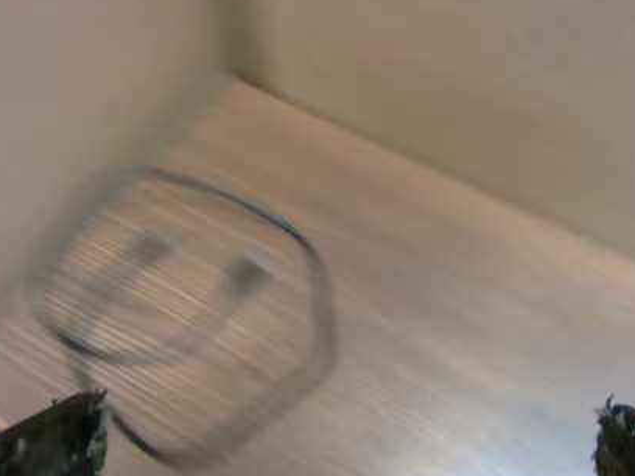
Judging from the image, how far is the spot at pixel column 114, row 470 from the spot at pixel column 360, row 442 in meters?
0.176

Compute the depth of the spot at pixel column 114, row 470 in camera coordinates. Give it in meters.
0.366

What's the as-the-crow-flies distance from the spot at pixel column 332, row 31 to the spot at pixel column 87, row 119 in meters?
0.226

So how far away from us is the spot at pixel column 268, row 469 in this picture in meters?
0.364

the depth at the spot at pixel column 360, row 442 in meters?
0.371

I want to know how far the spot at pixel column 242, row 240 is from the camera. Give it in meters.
0.459

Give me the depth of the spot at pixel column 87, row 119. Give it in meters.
0.456

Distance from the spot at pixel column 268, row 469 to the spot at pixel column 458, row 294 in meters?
0.206

